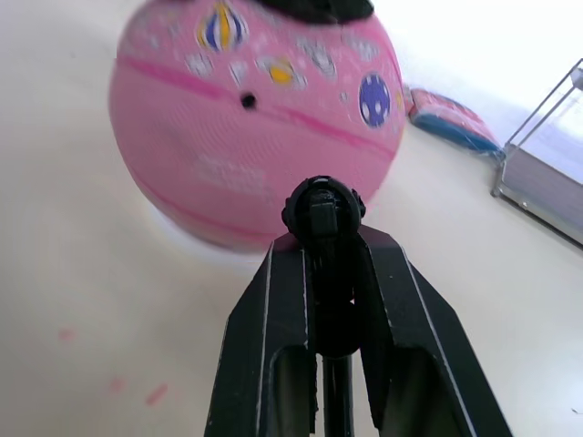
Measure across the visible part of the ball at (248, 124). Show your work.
Actual span ≈ 16.2 cm
Edges: (112, 124), (404, 124)
Span in pixels = 404 - 112 = 292 px
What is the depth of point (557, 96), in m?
0.634
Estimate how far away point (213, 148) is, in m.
0.159
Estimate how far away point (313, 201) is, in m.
0.085
